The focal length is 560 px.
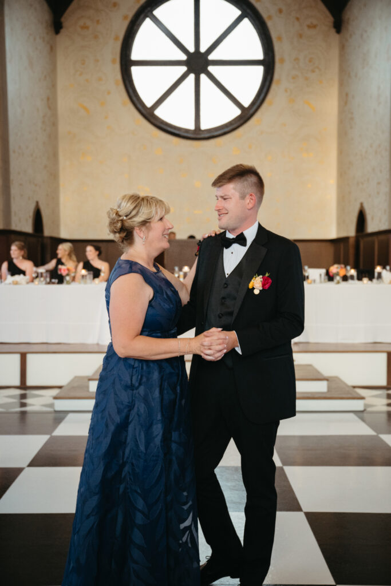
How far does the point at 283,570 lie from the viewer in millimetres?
2092

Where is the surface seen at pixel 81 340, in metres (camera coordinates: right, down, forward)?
(-1.21, 0.50, 5.89)

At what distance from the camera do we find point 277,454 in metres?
3.40

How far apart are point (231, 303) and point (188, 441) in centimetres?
50

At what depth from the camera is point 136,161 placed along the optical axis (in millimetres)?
12812

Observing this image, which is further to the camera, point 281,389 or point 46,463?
point 46,463

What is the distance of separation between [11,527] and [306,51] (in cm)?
1261

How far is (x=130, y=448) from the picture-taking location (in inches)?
71.2

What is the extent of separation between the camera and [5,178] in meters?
9.23

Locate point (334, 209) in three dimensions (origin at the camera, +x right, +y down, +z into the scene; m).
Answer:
(3.24, -1.95, 12.98)

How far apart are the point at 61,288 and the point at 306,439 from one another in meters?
3.33

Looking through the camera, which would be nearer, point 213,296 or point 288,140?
point 213,296

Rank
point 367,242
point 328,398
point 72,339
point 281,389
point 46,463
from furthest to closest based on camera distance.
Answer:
point 367,242 → point 72,339 → point 328,398 → point 46,463 → point 281,389

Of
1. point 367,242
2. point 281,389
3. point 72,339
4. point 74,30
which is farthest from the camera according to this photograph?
point 74,30

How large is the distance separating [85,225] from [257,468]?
1162cm

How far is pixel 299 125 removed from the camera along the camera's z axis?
41.8 feet

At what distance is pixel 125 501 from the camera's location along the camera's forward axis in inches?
71.2

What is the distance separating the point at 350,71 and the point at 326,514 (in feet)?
36.5

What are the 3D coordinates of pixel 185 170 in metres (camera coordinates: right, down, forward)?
(-0.24, -2.84, 12.84)

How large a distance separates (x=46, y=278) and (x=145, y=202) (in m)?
4.64

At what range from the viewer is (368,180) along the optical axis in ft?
35.0

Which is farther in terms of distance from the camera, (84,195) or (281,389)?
(84,195)

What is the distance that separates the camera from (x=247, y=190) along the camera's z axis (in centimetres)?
193
